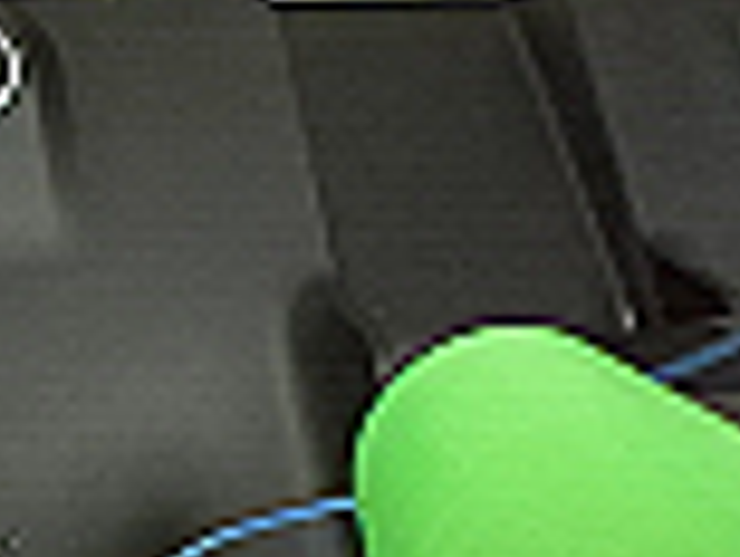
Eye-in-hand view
Measured from the camera, the point at (485,465) is 145 mm away.
From the camera's viewpoint, the closer of the point at (706,254) and the bright green bowl at (610,542) is the bright green bowl at (610,542).
The camera depth at the point at (658,427) is 144 mm.
The distance from the camera to the point at (235,100) is 462 mm.
The range from the camera to the point at (696,273) is 538 mm.
The point at (523,225) appears at a camera distance of 552 mm.
